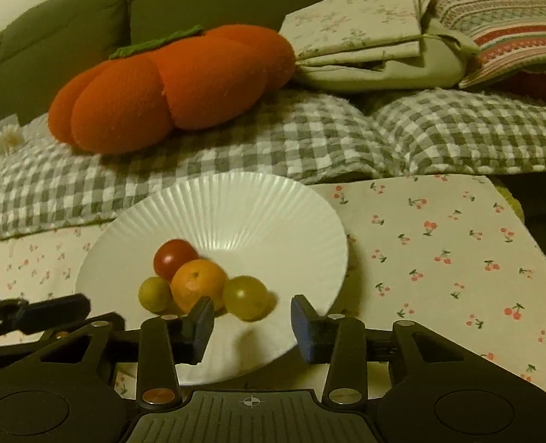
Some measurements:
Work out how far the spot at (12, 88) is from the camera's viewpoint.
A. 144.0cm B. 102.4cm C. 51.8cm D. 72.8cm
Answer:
D
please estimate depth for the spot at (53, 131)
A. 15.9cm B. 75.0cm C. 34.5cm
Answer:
C
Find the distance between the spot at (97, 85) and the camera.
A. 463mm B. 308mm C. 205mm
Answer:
B
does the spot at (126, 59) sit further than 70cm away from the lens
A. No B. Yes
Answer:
A
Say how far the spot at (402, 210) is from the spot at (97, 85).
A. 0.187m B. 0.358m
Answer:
B
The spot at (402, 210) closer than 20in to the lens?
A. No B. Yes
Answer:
B
